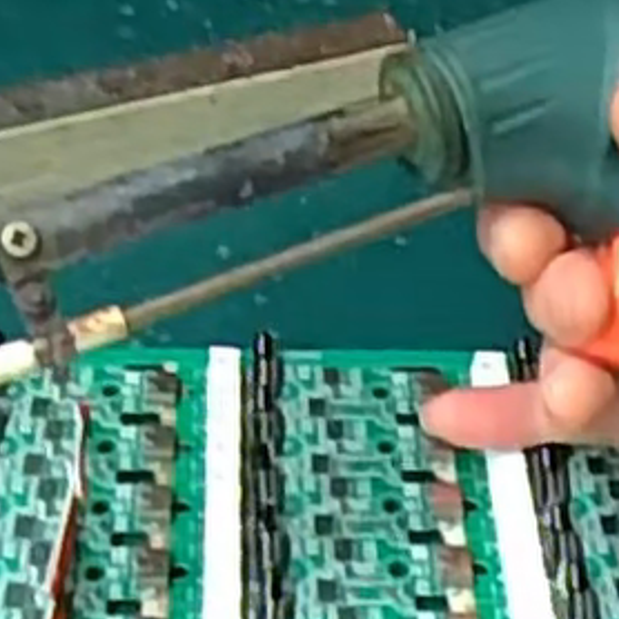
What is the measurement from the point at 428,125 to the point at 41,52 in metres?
0.19

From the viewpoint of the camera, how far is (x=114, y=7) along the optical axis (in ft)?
1.43

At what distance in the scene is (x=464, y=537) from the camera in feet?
1.00

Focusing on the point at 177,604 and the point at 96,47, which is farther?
the point at 96,47

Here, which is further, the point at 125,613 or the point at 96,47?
the point at 96,47

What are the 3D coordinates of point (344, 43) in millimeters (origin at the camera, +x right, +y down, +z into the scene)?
(10, -74, 383)

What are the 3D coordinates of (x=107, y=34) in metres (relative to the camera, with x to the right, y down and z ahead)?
(-0.062, -0.085, 0.429)

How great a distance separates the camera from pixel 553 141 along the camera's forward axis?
0.874 feet

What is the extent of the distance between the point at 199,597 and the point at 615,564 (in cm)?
8.9

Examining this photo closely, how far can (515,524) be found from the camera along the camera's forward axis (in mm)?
307

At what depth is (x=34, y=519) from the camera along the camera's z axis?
30.4 centimetres

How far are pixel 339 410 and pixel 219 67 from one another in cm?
10.5

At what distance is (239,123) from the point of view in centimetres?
37.8

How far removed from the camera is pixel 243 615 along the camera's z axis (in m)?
0.29

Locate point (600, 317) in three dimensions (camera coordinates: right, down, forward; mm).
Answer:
(56, 1, 269)

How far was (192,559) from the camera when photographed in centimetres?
30.0

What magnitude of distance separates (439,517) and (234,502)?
4.5cm

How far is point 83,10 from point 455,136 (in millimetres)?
206

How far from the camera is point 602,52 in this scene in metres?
0.27

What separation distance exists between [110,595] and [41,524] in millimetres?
24
